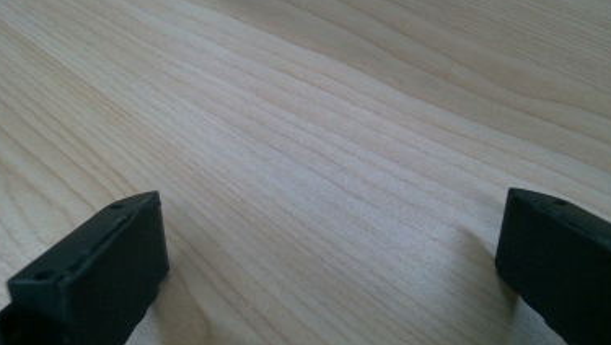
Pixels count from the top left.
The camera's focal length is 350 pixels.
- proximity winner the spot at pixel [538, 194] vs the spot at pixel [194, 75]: The spot at pixel [538, 194].
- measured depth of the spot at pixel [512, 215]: 0.082 m.
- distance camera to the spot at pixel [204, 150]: 0.114 m.
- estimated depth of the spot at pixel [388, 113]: 0.122 m.
